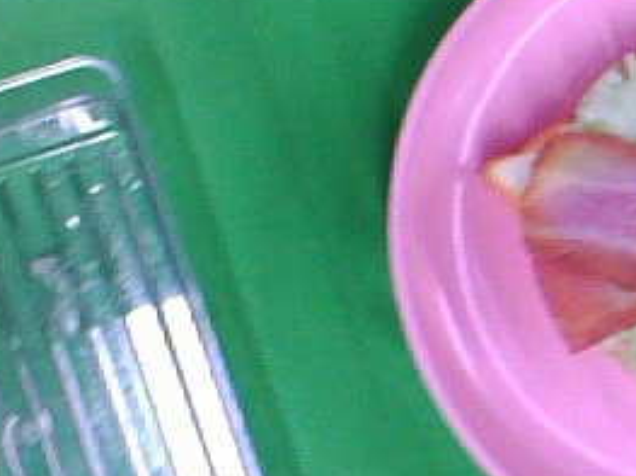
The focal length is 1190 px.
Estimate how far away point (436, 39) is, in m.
0.391
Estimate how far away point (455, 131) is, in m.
0.378
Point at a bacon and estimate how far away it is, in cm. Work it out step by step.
Location: (593, 225)
Opposite edges: (591, 134), (591, 344)
Apparent size = 344 - 134 = 210 px
Actual size: about 6.3 cm
Distance = focal length * actual size / apparent size = 1190 * 6.3 / 210 = 35.7 cm
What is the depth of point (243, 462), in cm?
37.1
